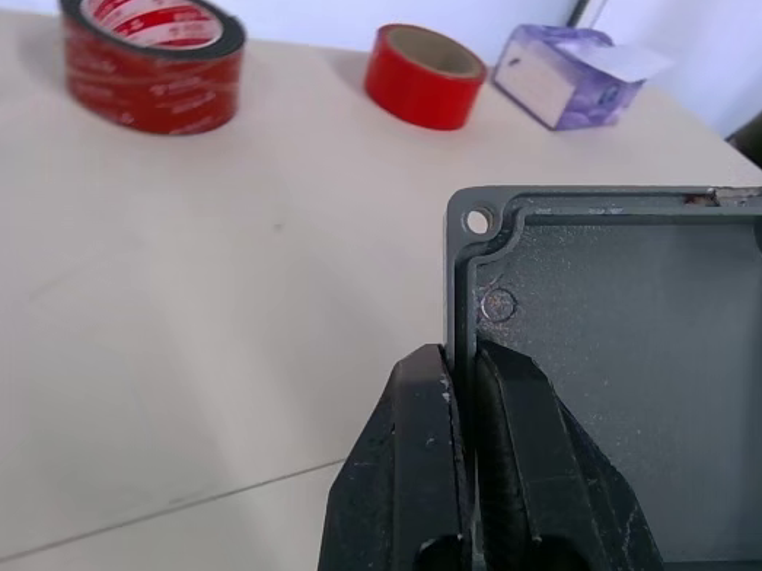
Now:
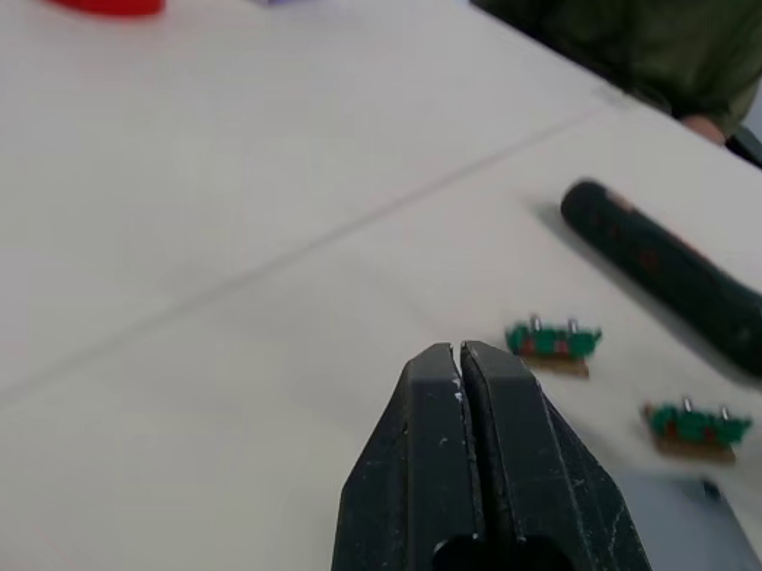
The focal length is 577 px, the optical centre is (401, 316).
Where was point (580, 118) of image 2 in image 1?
out of view
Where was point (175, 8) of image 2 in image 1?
[476, 125]
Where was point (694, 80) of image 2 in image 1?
out of view
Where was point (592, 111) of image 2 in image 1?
out of view
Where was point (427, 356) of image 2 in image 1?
on the gripper
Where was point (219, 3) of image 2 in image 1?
[510, 123]
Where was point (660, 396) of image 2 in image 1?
out of view
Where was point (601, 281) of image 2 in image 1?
out of view
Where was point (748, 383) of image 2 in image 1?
out of view
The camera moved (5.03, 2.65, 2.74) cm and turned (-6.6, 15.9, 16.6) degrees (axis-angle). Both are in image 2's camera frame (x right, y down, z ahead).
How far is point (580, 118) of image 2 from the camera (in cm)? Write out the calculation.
In image 1: out of view, so can't triangulate
Estimated depth ≈ 55.8 cm
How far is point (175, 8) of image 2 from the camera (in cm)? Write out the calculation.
In image 1: (476, 125)
Lens distortion: small
Corrected for the turn = (476, 125) rotated by (6.6, -15.9, -16.6) degrees = (245, 54)
Parallax in x = 245 - 175 = 70 px
Pixels from centre = 245 - 401 = -156 px
Depth = (focal length * move right - pixels from centre * move ahead) / parallax = (577 * 5.03 - (-156) * 2.74) / 70 = (2902.31 - (-427.44)) / 70 = 3329.75 / 70 = 47.6 cm
